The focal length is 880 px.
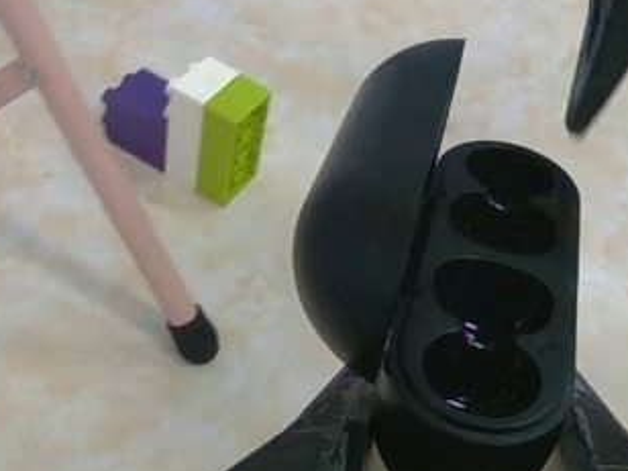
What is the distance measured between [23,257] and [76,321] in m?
0.044

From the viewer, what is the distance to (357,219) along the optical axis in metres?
0.106

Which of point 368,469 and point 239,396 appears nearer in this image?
point 368,469

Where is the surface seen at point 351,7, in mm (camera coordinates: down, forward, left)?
(-159, 626, -29)

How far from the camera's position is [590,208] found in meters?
0.539

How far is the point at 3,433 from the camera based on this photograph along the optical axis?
1.283 feet

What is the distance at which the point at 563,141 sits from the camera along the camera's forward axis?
57.7 cm

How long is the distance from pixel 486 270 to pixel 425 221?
0.012 meters

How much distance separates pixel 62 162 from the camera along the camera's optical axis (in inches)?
19.35

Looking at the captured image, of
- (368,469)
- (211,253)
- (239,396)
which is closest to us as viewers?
(368,469)

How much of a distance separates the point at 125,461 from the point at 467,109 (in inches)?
12.54

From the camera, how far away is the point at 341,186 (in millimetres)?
109

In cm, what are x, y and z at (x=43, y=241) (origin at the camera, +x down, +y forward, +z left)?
(0.4, 45.7, 12.9)

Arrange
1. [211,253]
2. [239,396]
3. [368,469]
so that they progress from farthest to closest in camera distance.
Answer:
[211,253] > [239,396] > [368,469]

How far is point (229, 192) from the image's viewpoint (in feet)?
1.610

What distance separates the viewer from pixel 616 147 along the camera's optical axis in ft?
1.914

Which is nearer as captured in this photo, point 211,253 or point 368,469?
point 368,469

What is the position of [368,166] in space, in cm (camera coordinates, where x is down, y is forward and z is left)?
(-0.9, 11.1, -0.7)

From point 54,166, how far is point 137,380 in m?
0.137

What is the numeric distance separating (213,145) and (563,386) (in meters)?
0.372

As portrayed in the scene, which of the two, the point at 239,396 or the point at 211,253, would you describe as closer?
the point at 239,396

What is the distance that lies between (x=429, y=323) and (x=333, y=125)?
0.447 metres

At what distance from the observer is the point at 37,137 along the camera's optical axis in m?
0.500
